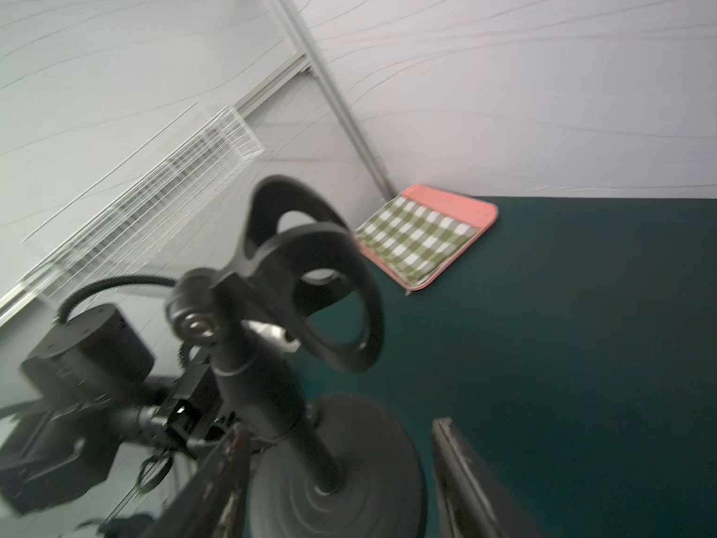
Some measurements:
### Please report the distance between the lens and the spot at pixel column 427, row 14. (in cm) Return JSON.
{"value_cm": 48.3}

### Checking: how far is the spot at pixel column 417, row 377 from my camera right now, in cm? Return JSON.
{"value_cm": 47.0}

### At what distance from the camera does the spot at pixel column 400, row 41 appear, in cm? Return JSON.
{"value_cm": 54.3}

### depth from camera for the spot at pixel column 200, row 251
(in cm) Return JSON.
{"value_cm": 64.6}

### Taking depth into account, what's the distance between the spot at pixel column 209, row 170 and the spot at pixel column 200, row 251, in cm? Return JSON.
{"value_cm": 16.0}

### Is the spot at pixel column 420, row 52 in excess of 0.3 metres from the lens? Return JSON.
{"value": true}

